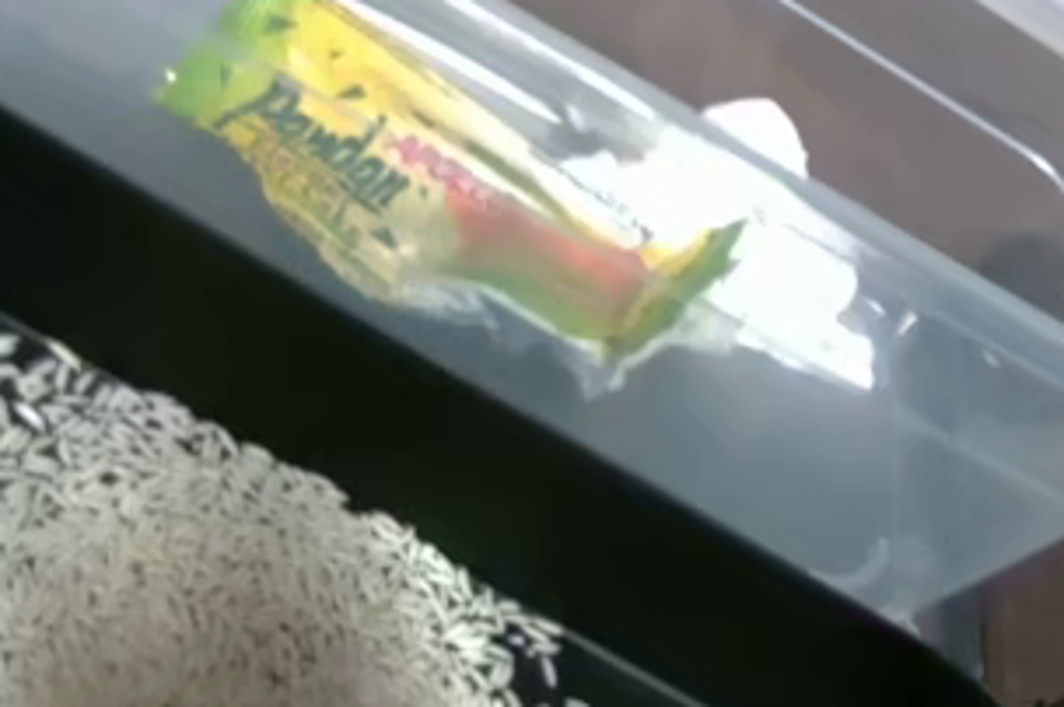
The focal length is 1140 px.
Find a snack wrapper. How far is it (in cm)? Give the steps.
Position in the image: (411, 183)
Edge pixels: (194, 50), (671, 329)
Span in pixels = sqrt((671 - 194)**2 + (329 - 50)**2) = 553 px
Physical span ~ 9.9 cm
Distance from the camera = focal length * physical span / span in pixels = 1140 * 9.9 / 553 = 20.4 cm
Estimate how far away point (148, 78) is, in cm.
20.4
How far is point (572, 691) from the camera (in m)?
0.22
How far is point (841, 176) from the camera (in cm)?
32.2
